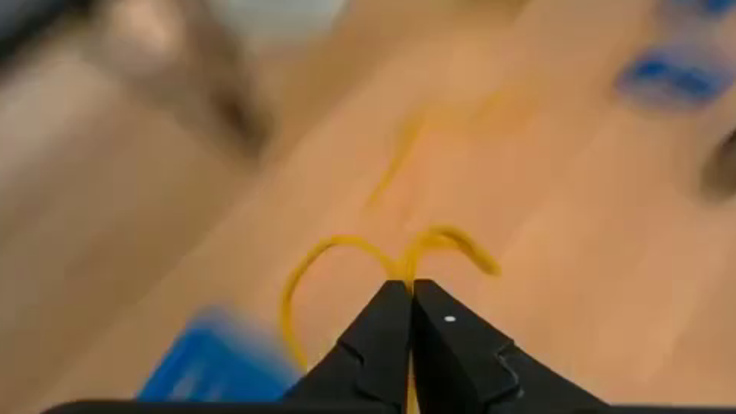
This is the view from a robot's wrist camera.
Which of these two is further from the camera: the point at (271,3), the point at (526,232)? The point at (271,3) is more distant.
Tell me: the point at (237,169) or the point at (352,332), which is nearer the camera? The point at (352,332) sits closer.
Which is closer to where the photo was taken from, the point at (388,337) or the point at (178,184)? The point at (388,337) is in front.
